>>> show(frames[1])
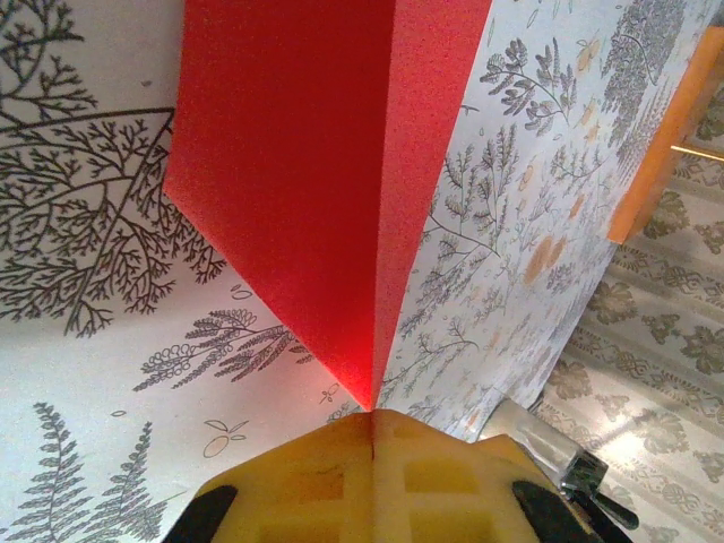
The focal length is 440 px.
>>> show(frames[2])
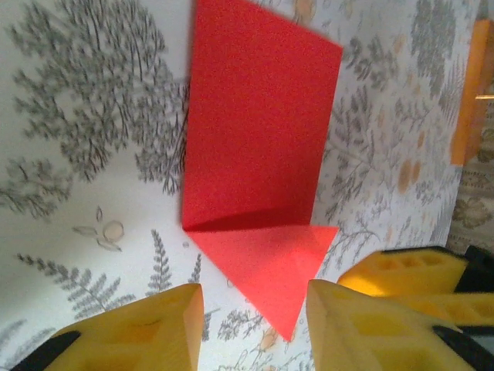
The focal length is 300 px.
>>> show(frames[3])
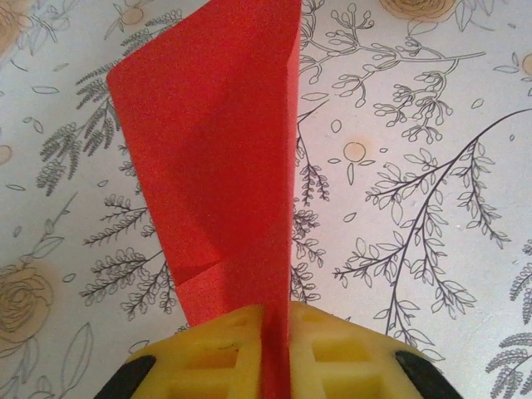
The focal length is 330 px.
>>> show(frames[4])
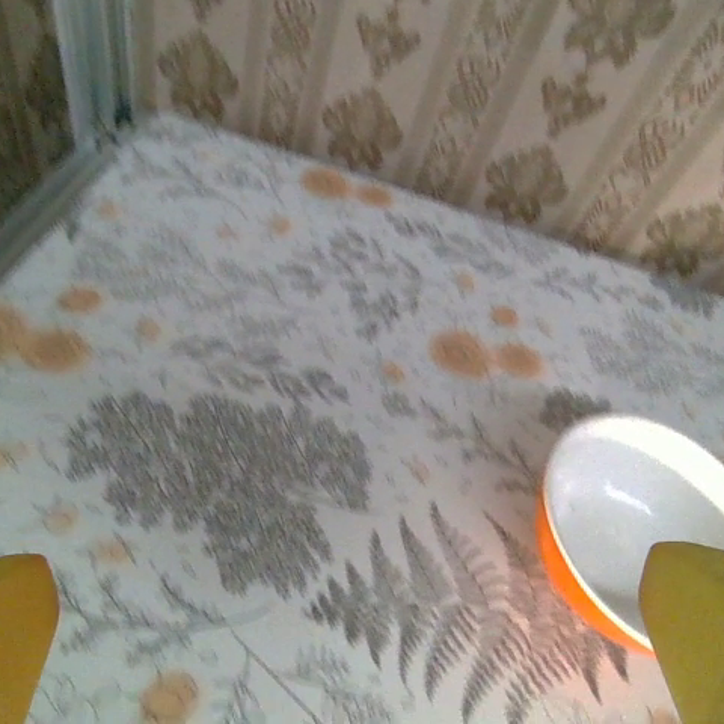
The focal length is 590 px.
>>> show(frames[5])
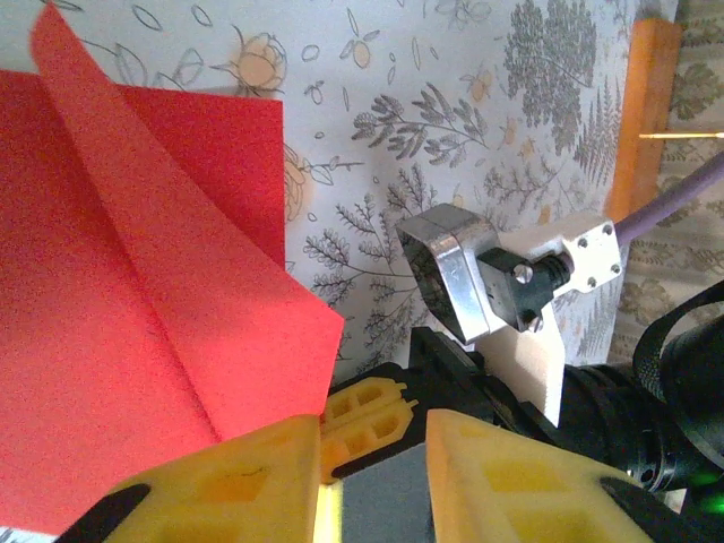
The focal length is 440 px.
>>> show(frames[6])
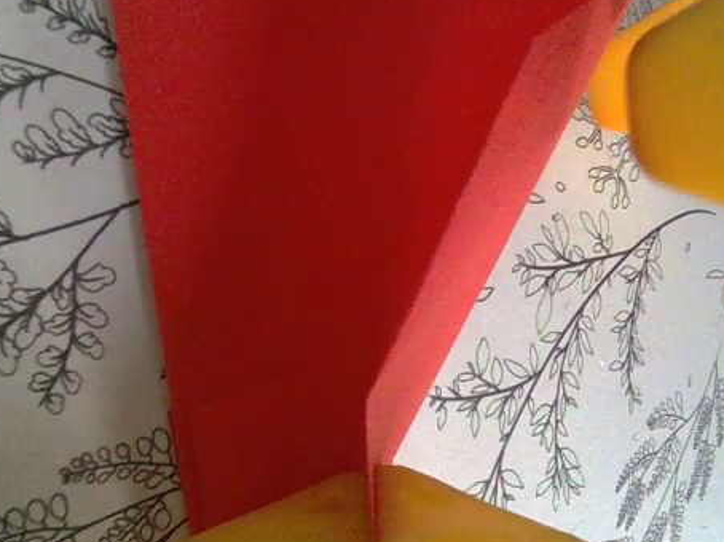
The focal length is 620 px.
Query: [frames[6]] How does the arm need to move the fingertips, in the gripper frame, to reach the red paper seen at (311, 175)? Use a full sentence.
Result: The hand-frame displacement from the fingertips to the red paper seen at (311, 175) is 0.9 cm to the left, 4.5 cm up and 1.7 cm forward.
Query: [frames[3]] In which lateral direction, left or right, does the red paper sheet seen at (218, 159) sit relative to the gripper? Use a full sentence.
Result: With the gripper as reference, the red paper sheet seen at (218, 159) sits to the left.
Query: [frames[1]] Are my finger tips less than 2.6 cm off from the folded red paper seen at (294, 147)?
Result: no
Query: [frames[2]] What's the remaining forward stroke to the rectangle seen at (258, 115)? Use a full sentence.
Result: Along the gripper's pointing direction, the rectangle seen at (258, 115) lies ahead of the fingertips by 8.0 cm.
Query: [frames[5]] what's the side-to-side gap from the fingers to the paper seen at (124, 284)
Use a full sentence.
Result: The lateral shift required before the jaws line up with the paper seen at (124, 284) is 6.9 cm to the left.
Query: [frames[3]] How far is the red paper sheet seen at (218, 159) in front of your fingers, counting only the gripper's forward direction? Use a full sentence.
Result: The gripper's remaining advance to be level with the red paper sheet seen at (218, 159) is 5.4 cm.
